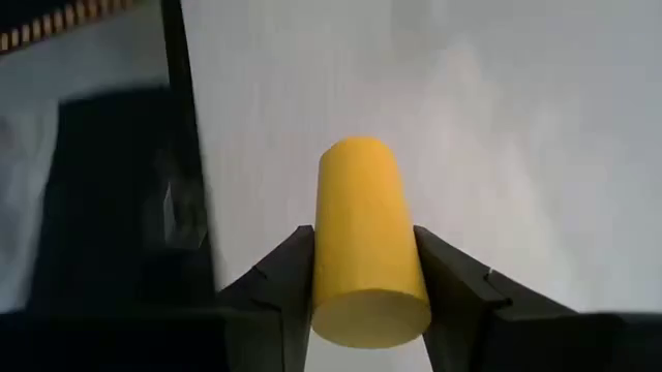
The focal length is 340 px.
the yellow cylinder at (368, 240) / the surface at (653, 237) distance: 29 cm.
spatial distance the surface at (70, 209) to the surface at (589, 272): 49 cm.
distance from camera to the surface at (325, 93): 33 cm.
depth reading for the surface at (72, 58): 41 cm.
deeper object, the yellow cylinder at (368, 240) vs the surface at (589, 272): The surface at (589, 272).
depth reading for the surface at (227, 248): 31 cm.
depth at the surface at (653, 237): 25 cm.
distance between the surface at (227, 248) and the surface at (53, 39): 37 cm.
